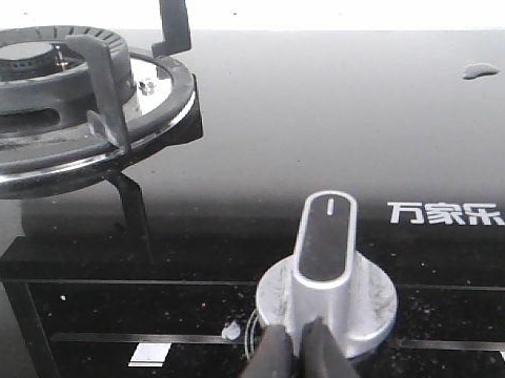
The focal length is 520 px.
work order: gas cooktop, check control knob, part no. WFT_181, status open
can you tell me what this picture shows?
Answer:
it's a close view of a shiny black gas stove with a burner at the upper left, a silver control knob near the front, and white chinese lettering on the right.
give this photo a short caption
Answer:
a silver knob and a burner on a glossy dark gas cooktop.
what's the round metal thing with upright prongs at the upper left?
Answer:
a gas stove burner
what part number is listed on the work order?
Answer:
WFT_181
